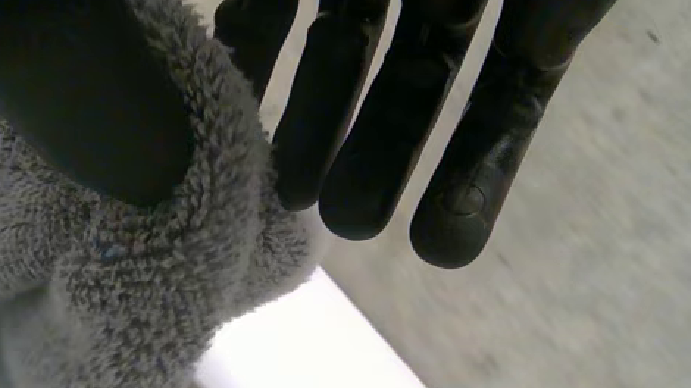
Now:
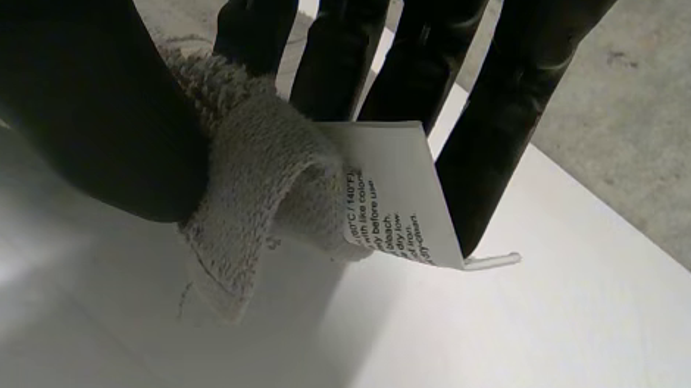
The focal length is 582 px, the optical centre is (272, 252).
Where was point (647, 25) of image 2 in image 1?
out of view
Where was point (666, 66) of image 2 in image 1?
out of view
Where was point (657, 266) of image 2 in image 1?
out of view
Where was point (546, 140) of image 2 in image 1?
out of view
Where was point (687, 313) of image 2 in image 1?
out of view
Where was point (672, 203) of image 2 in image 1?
out of view
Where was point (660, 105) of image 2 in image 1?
out of view
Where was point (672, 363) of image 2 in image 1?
out of view
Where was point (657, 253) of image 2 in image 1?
out of view
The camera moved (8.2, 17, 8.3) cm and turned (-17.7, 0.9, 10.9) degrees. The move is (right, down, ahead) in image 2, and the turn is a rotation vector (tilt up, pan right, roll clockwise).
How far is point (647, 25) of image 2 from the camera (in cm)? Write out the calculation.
Match in image 1: out of view, so can't triangulate
Depth: about 51.8 cm
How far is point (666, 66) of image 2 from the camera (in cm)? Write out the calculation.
Match in image 1: out of view, so can't triangulate
Depth: about 52.3 cm
